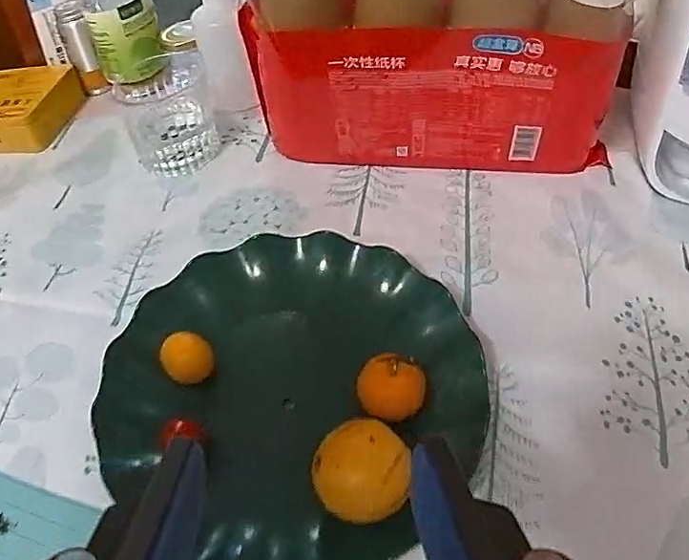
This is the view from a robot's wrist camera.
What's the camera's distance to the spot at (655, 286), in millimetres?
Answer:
400
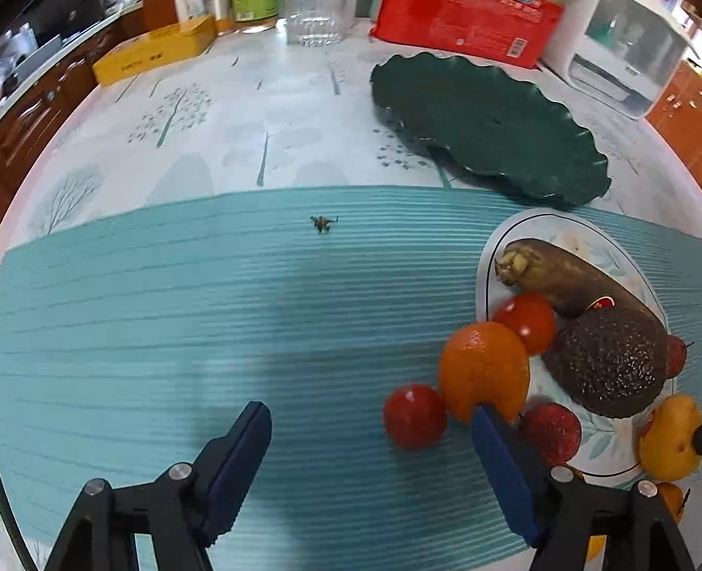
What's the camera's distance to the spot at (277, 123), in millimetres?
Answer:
242
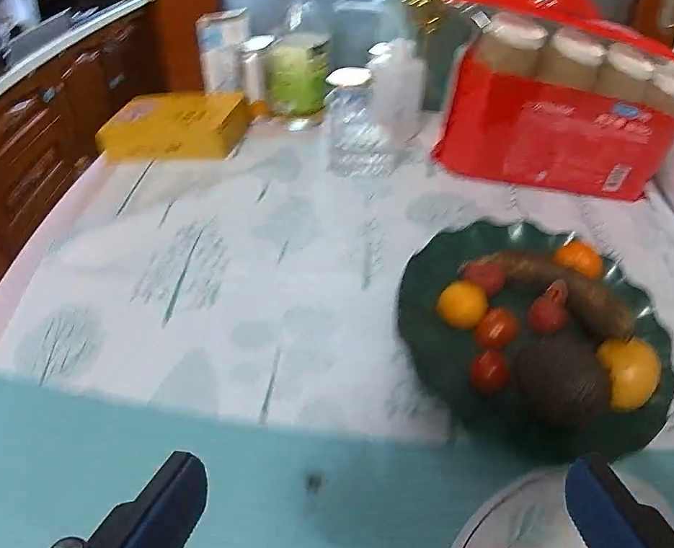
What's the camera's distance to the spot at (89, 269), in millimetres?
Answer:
388
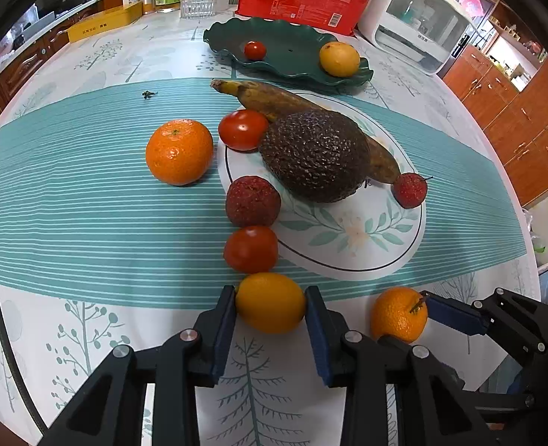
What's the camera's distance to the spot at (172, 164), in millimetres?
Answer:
123
